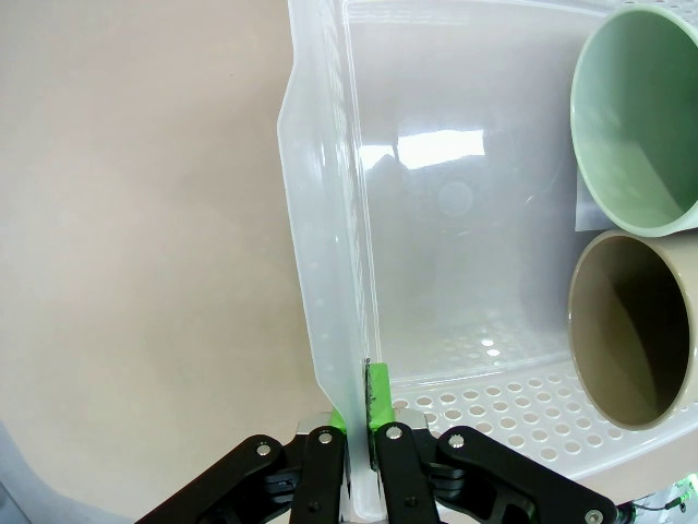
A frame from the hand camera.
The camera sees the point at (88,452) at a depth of 0.291 meters.
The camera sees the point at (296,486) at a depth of 0.092 meters.
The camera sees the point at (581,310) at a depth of 0.175 meters.
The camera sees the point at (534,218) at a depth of 0.183 meters.
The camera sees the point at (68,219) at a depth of 0.209 meters.
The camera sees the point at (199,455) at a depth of 0.267 meters.
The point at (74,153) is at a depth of 0.193 meters.
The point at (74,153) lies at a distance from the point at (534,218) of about 0.264 meters.
